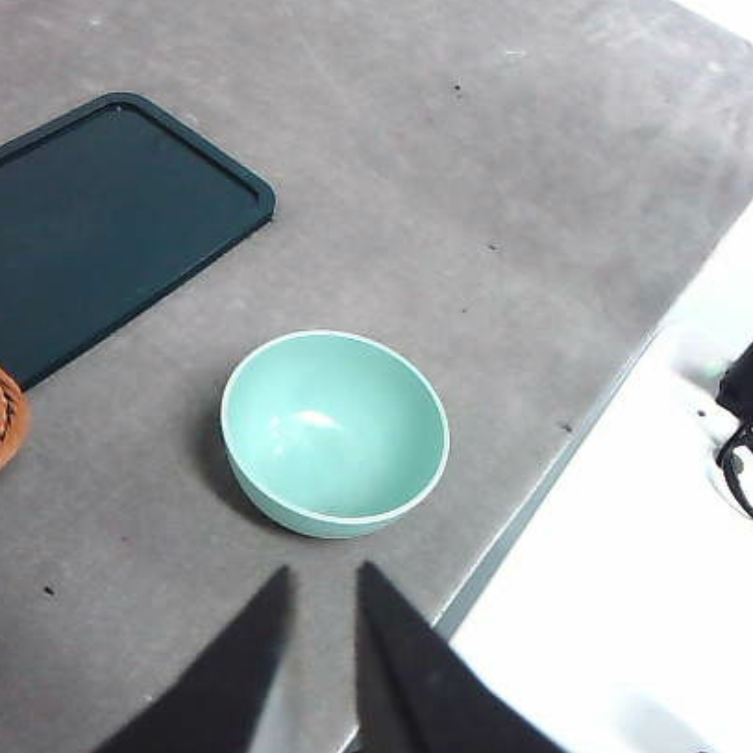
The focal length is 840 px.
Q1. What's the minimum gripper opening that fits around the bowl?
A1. 12.2 centimetres.

